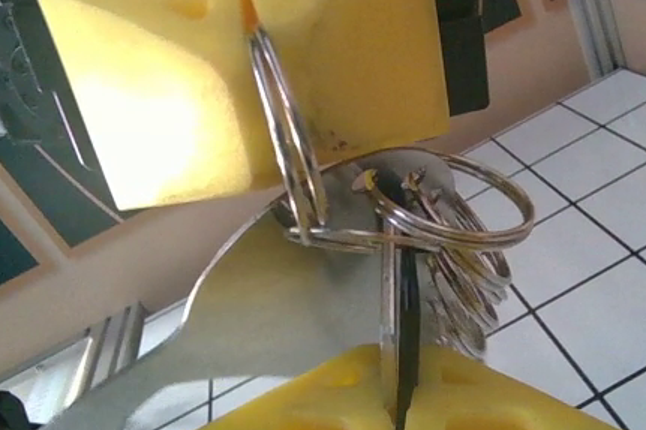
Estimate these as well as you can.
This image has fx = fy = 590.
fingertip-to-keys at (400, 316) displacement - 0.0 centimetres to the left, 1.9 centimetres up, 0.6 centimetres back
